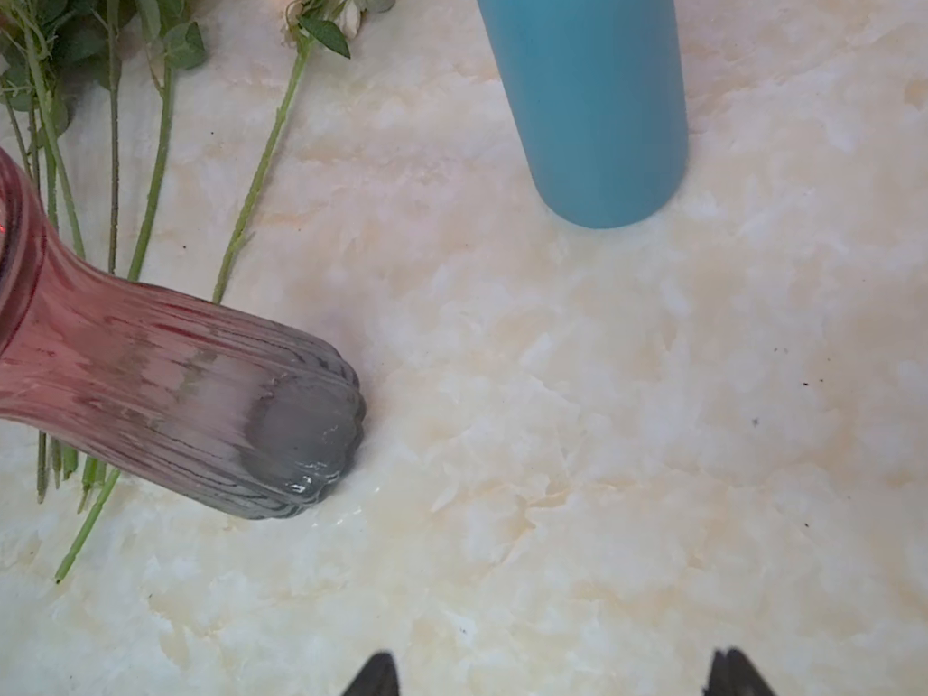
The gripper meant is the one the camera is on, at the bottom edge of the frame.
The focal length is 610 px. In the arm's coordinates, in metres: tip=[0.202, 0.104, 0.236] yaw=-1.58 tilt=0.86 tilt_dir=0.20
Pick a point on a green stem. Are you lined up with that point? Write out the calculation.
Green stem: pixel (245, 219)
Going straight down, the gripper lands at: (649, 619)
Error right in the picture ≈ -0.277 m
Error up in the picture ≈ 0.251 m
Picture right, in the arm's axes = (cos(yaw), sin(yaw)) = (cos(-1.58), sin(-1.58)) = (-0.009, -1.000)
Picture up, in the arm's axes = (-sin(yaw), cos(yaw)) = (1.000, -0.009)
Move = error right · picture right + error up · picture up = -0.277 · (-0.009, -1.000) + 0.251 · (1.000, -0.009) = (0.253, 0.275) m
New position = tip + move = (0.202, 0.104) + (0.253, 0.275) = (0.455, 0.379) m
Distance to move = √(0.253² + 0.275²) = 0.374 m
Lined up (within 0.02 m)? 0.374 ≥ 0.02, so no
